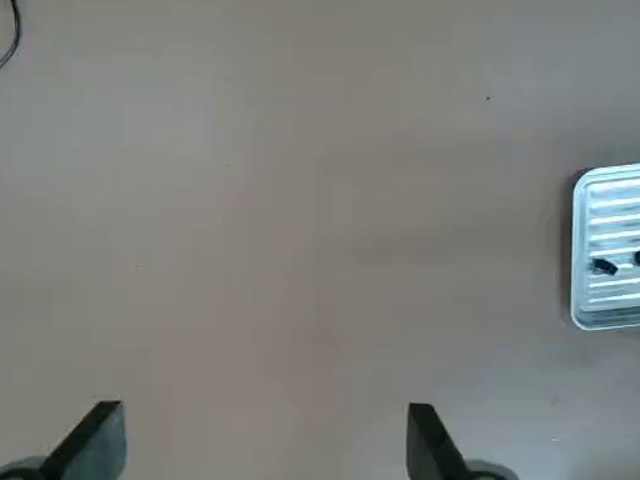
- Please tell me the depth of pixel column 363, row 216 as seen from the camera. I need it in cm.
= 57.8
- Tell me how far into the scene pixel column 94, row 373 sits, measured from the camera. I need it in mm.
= 604
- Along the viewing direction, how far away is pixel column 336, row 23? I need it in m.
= 0.533
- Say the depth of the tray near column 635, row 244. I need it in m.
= 0.597
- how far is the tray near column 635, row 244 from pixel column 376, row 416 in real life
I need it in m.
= 0.381
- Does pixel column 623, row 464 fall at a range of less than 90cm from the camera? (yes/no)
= yes
